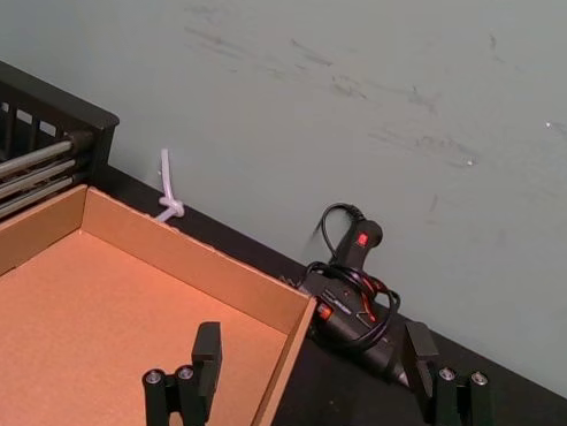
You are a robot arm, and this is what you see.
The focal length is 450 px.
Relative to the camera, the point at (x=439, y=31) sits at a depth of 34 centimetres.
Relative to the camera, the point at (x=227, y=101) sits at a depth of 41 centimetres.
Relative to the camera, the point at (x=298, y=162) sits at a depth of 41 centimetres.
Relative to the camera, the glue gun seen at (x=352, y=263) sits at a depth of 36 centimetres.
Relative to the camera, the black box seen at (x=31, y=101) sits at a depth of 35 centimetres.
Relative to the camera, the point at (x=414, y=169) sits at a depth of 38 centimetres.
